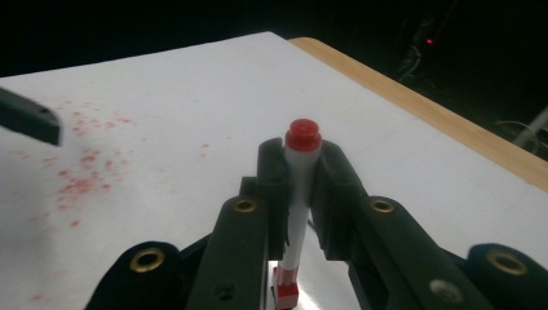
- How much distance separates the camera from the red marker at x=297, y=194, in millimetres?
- 93 mm from the camera.
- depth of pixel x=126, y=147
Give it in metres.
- Roughly 0.234 m.
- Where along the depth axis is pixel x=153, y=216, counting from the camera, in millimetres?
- I'd say 190 mm.
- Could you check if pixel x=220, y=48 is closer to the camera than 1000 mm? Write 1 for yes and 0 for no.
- 1
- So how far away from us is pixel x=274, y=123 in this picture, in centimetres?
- Roughly 28.3 cm.
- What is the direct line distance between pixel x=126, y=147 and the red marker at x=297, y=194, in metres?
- I get 0.193 m.
